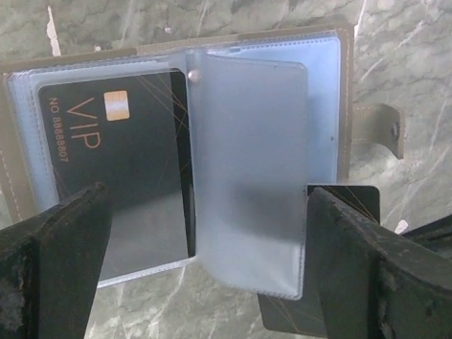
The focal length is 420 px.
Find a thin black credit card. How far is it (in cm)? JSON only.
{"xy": [114, 118], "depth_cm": 15.7}
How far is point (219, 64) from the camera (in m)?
0.170
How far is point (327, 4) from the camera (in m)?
0.190
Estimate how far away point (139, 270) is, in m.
0.182
